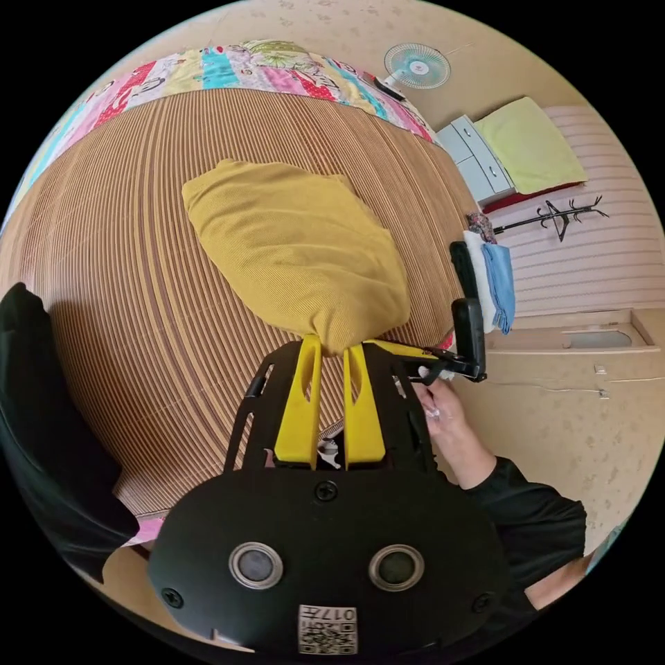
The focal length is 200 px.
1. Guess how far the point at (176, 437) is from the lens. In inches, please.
Close to 6.9 in.
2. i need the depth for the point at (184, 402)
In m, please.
Approximately 0.185 m.
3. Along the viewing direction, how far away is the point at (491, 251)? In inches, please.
The point at (491, 251) sits about 20.1 in away.
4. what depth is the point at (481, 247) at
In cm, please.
The point at (481, 247) sits about 51.2 cm away.
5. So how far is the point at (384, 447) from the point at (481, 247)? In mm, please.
Roughly 743 mm.
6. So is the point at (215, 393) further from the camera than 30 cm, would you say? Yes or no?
No.
